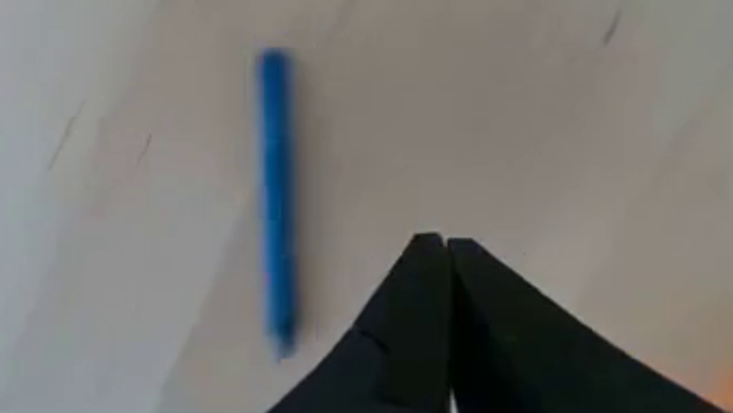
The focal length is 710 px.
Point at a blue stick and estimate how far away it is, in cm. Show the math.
Location: (275, 195)
Endpoints: (273, 48), (283, 357)
Size in the image = √((283 − 273)² + (357 − 48)²) = 309 px
Physical size ≈ 8.7 cm
Depth = focal length × physical size ÷ size in the image = 710 × 8.7 ÷ 309 = 20.0 cm
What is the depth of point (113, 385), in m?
0.211
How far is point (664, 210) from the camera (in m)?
0.179
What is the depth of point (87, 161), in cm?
20.3
